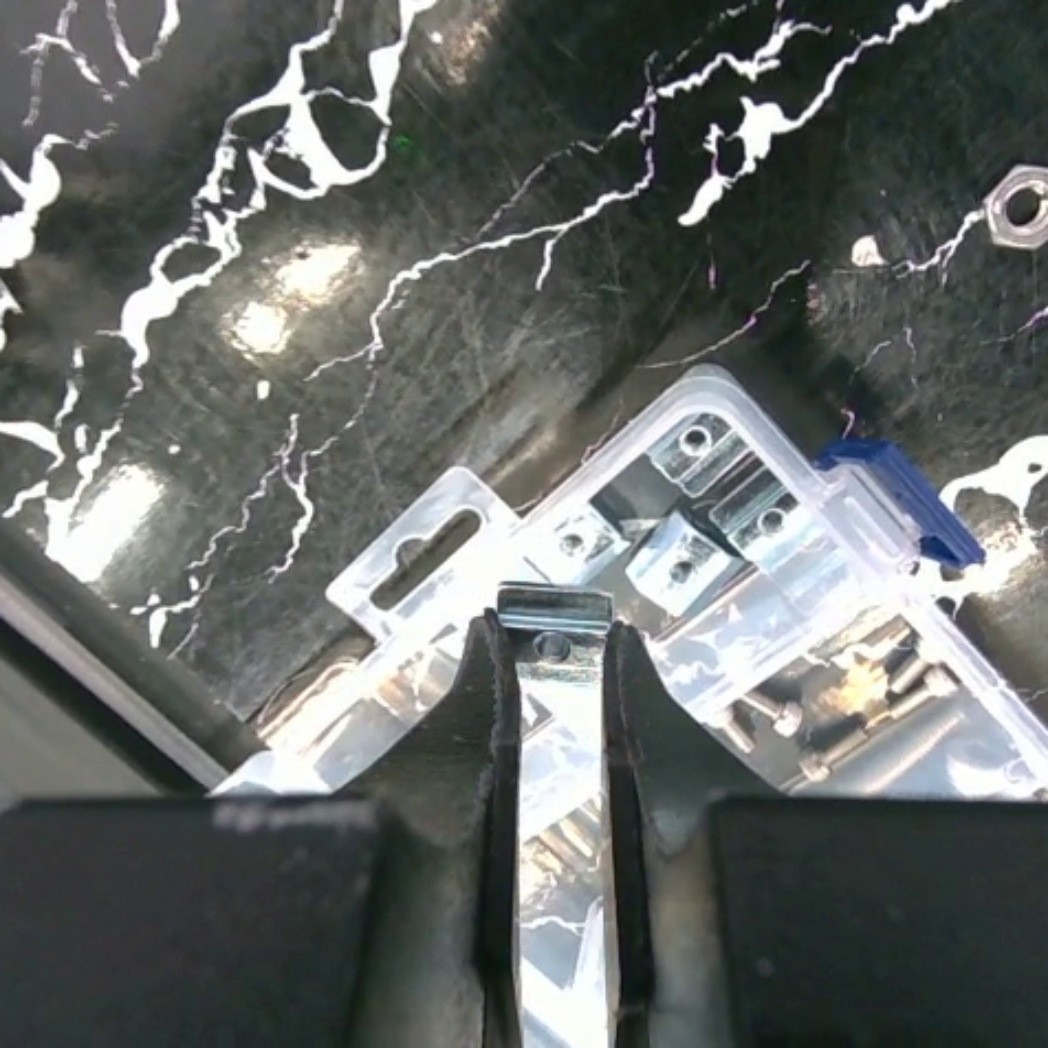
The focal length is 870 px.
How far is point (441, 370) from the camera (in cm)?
18.8
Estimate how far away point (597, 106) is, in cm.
16.3
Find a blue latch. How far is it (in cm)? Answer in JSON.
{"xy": [899, 498], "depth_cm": 14.4}
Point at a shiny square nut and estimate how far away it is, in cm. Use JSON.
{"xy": [553, 617], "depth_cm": 14.4}
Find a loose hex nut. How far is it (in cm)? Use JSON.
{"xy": [1024, 203], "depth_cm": 15.7}
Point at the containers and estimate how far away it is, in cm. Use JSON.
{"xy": [696, 560], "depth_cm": 19.2}
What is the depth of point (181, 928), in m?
0.031
